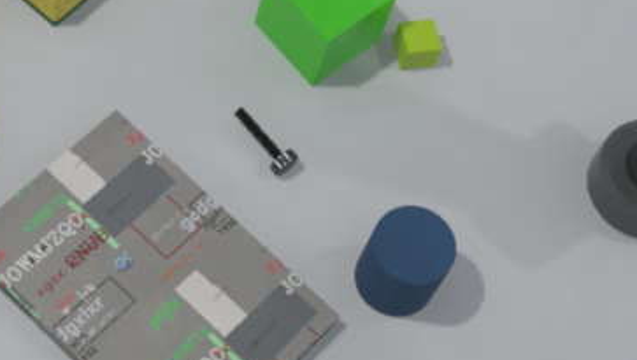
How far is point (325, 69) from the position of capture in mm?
1086

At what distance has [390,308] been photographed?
1.02 m

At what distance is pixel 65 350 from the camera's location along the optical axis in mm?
982

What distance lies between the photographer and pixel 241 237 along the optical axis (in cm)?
102.5

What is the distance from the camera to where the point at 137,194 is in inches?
40.36

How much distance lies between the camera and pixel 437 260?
995mm

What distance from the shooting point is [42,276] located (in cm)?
99.0
